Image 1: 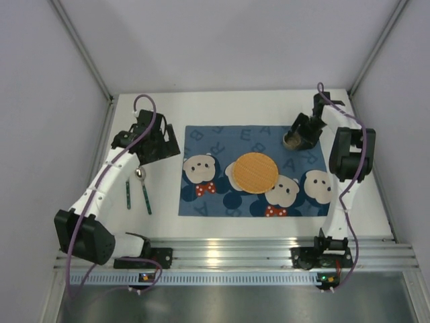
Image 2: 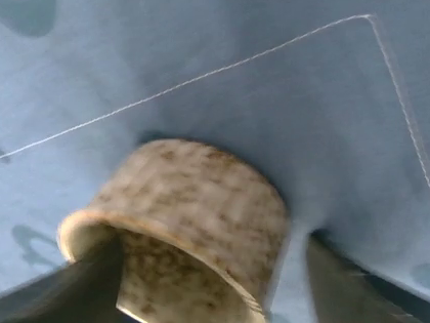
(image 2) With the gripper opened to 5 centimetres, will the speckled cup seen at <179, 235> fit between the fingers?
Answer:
No.
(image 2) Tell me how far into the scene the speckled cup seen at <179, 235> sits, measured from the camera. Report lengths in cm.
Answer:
Approximately 10.3 centimetres.
